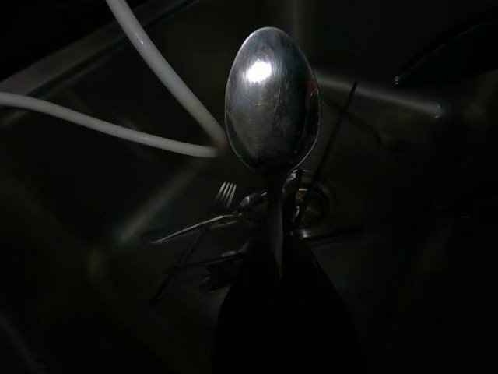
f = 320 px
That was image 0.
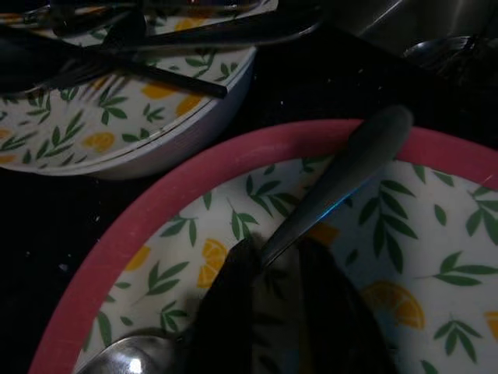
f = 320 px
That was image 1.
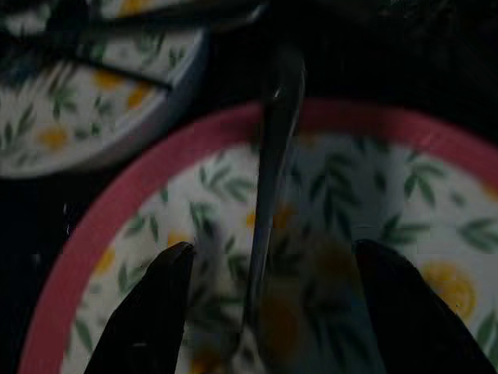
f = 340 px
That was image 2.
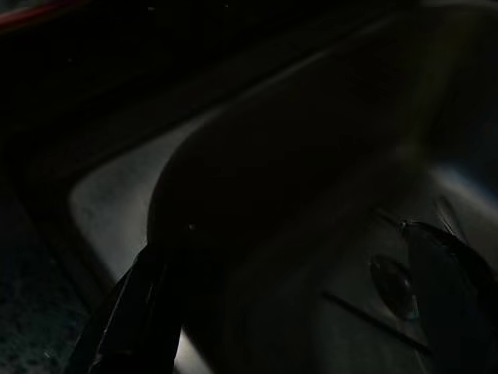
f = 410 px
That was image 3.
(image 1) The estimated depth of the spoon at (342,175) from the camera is one hundred fourteen millimetres.
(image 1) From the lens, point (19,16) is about one hundred eighty-six millimetres away.
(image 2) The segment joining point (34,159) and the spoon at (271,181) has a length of ninety-nine millimetres.
